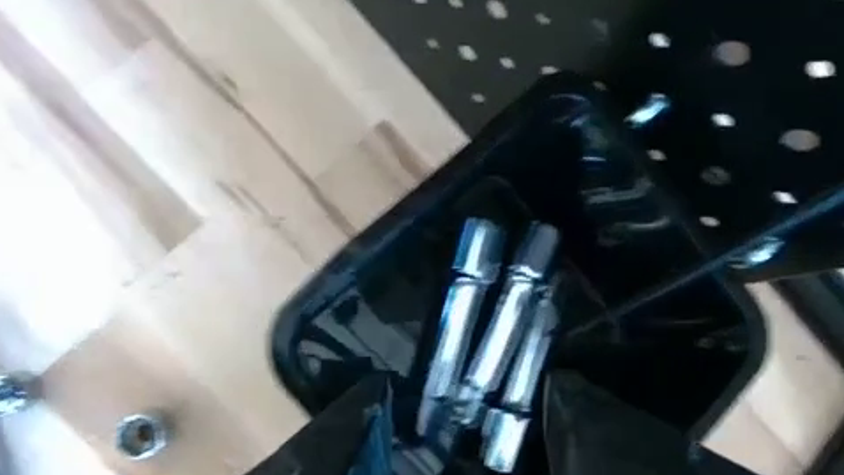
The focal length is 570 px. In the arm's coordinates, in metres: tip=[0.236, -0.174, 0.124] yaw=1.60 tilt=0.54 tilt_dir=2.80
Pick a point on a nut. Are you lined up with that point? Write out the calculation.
Nut: pixel (140, 431)
Going straight down, the gripper lands at: (368, 390)
Offset right in the picture ≈ -0.084 m
Offset up in the picture ≈ -0.016 m
Picture right, in the arm's axes = (cos(yaw), sin(yaw)) = (cos(1.60), sin(1.60)) = (-0.029, 1.000)
Picture up, in the arm's axes = (-sin(yaw), cos(yaw)) = (-1.000, -0.029)
Move = offset right · picture right + offset up · picture up = -0.084 · (-0.029, 1.000) + (-0.016) · (-1.000, -0.029) = (0.018, -0.084) m
Goal = tip + move = (0.236, -0.174) + (0.018, -0.084) = (0.254, -0.258) m
Length of the move = √(0.018² + (-0.084)²) = 0.086 m
Lined up (within 0.02 m)? 0.086 ≥ 0.02, so no
